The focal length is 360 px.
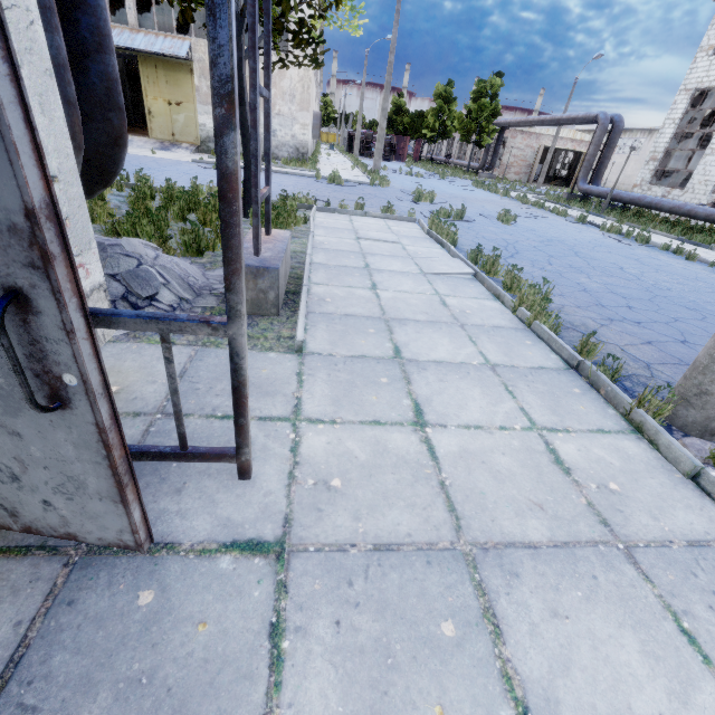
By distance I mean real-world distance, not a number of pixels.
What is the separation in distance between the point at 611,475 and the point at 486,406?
1.02 meters

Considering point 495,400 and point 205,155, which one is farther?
point 205,155

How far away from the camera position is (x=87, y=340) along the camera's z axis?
1137mm

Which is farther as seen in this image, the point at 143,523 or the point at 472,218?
the point at 472,218

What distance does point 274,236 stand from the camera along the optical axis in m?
4.97

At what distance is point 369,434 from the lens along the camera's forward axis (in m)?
2.71

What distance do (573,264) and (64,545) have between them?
10.1 m

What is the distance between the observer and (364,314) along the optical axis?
457 centimetres

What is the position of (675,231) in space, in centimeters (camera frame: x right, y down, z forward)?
(1386, -548, 1559)

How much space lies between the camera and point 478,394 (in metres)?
3.35

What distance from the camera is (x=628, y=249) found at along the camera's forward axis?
11.4 meters

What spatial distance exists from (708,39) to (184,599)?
1342 inches

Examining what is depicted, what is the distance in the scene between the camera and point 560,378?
12.5ft

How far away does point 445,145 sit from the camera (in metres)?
59.4

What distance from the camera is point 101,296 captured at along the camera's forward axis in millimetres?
3191

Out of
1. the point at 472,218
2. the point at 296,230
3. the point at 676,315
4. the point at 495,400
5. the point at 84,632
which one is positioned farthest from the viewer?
the point at 472,218

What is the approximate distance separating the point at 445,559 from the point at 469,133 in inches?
1714

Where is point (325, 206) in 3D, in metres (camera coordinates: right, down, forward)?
(-0.93, -4.42, 10.45)

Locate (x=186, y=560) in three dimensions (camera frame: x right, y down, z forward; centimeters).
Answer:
(-85, 101, 178)

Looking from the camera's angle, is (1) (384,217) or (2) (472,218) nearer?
(1) (384,217)

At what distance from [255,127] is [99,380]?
322 centimetres

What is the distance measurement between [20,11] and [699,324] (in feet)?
28.6

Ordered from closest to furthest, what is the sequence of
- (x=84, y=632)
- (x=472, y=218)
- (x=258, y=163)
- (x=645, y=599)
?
1. (x=84, y=632)
2. (x=645, y=599)
3. (x=258, y=163)
4. (x=472, y=218)
